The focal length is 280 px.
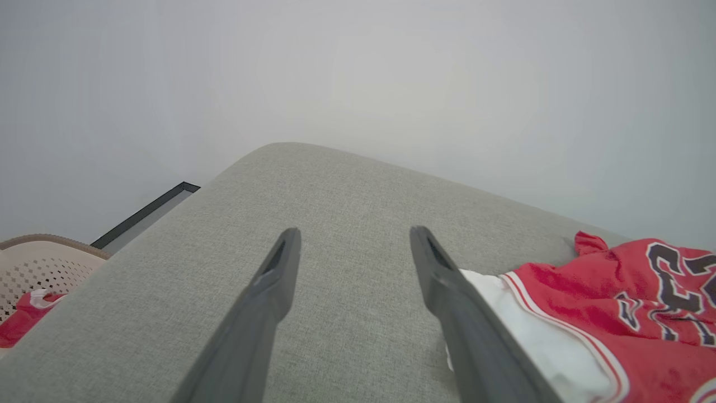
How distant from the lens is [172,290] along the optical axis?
219 millimetres

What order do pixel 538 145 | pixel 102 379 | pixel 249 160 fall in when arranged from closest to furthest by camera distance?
pixel 102 379, pixel 249 160, pixel 538 145

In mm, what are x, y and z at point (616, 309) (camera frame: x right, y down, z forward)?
(235, 106, 234)

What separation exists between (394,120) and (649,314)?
1.539 ft

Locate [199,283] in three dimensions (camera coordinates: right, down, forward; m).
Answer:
(-0.131, 0.077, 0.227)

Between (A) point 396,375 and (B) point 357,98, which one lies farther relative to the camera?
(B) point 357,98

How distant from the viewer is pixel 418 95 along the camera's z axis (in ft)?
1.764

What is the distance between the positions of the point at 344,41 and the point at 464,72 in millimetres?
232

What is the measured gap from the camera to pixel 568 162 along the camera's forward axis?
1.784 feet

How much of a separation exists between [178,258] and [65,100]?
54.1 centimetres

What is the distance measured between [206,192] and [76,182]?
49.2cm

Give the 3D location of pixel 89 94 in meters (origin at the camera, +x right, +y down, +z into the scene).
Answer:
(-0.553, -0.203, 0.543)

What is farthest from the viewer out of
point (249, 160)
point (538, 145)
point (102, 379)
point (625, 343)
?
point (538, 145)

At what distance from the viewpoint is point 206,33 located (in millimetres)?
576

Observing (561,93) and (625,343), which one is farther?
(561,93)

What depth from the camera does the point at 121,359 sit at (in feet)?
0.571

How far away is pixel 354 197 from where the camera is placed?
0.356 metres

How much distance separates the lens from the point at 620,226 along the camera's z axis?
23.23 inches

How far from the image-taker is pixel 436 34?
479 mm

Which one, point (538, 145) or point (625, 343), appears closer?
point (625, 343)

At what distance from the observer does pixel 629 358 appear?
20.0 cm

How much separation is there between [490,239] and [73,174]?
811 millimetres

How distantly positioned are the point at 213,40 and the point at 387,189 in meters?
0.515
